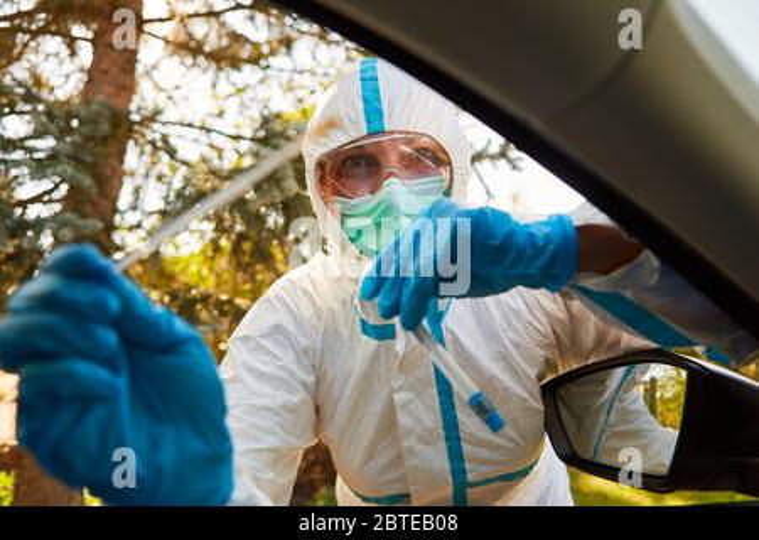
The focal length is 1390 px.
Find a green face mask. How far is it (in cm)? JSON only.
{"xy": [387, 211], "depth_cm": 155.7}
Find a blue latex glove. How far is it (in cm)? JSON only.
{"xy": [484, 264], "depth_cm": 136.0}
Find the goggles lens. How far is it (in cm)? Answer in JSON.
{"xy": [380, 164], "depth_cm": 163.2}
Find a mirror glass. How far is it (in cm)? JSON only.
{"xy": [624, 415], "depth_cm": 158.5}
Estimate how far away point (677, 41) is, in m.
1.11
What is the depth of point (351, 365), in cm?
161.6
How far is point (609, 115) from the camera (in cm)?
109.7
